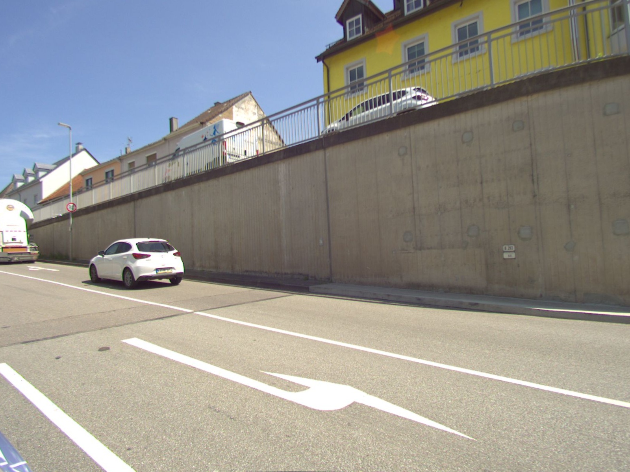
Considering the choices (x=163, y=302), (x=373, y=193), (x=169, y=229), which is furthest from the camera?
(x=169, y=229)

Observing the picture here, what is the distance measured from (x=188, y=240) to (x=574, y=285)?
1314cm

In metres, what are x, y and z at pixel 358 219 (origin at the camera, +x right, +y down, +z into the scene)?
(1.18, -0.43, 10.86)

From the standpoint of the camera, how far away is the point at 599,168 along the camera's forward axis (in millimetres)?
7834

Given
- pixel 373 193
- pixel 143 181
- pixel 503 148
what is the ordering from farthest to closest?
pixel 143 181 → pixel 373 193 → pixel 503 148

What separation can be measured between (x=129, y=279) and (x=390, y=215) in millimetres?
7540

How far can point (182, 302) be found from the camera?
32.3 feet

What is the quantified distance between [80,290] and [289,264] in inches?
267

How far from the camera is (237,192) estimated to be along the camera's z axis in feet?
46.3

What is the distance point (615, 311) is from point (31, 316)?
37.8 ft

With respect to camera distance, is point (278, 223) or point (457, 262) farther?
point (278, 223)

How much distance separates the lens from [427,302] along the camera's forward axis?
873 centimetres

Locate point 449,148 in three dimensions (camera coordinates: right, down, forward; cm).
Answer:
(318, -202, 944)

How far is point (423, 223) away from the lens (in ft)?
31.9

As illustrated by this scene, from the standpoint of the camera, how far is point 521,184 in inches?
332

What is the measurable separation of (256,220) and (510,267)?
7.96 meters

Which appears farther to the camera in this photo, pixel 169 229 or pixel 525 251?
pixel 169 229

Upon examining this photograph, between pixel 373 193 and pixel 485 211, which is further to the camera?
pixel 373 193

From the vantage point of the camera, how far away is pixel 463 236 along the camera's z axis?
9199 millimetres

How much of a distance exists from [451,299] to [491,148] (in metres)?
3.41

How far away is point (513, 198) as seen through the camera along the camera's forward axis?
28.2 feet

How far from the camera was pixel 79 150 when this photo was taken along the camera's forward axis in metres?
52.0

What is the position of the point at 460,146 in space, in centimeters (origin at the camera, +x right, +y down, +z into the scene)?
(338, -202, 931)
